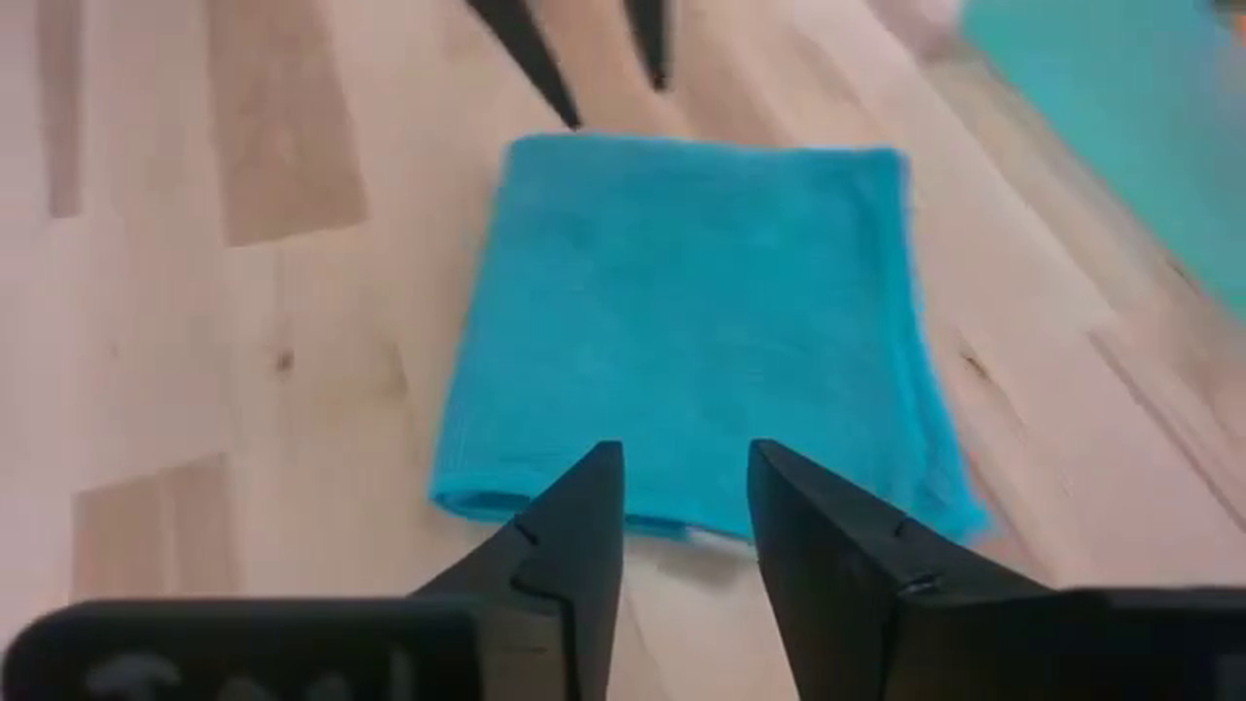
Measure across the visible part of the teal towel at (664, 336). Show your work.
Real span: about 15.0 cm
Opposite edges: (466, 326), (923, 351)
Span in pixels = sqrt((923 - 466)^2 + (351 - 326)^2) = 458 px
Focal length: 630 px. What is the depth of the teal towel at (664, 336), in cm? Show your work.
Depth = focal length * real span / span in pixels = 630 * 15.0 / 458 = 20.6 cm
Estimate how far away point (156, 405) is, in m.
0.181
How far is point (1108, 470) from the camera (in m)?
0.212
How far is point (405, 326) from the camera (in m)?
0.204
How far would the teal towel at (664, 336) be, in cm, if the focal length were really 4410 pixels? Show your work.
Depth = focal length * real span / span in pixels = 4410 * 15.0 / 458 = 144.4 cm
